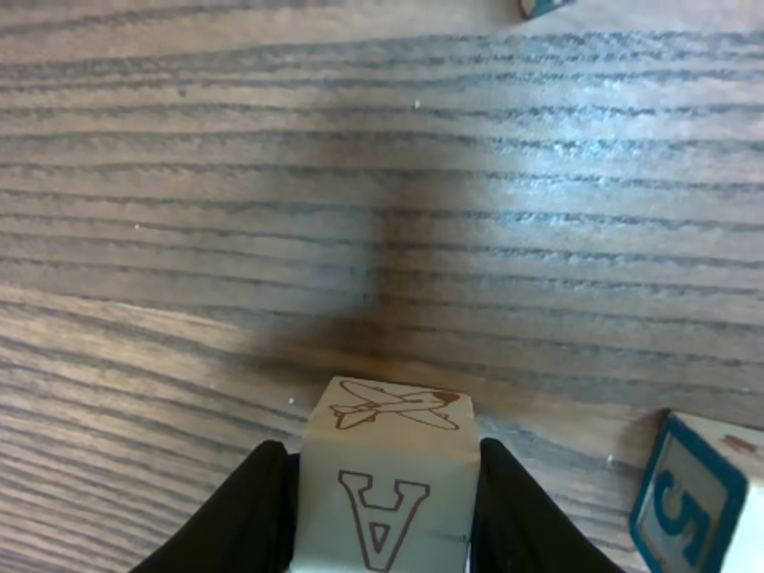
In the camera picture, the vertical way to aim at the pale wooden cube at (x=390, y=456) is up.
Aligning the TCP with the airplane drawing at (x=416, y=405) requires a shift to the right.
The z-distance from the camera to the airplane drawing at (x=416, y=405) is 4 inches.
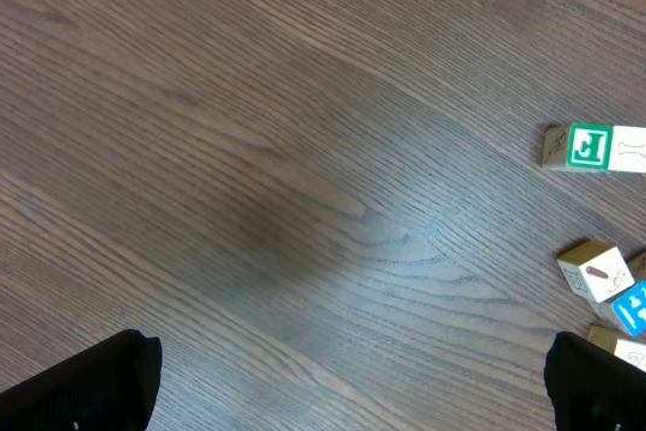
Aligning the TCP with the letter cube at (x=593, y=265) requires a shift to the right.
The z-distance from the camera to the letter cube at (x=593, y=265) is 11 inches.
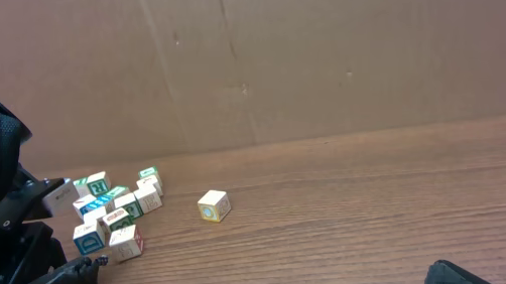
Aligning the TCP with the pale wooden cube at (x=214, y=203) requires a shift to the left.
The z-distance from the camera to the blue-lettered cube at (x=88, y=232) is 17 inches.
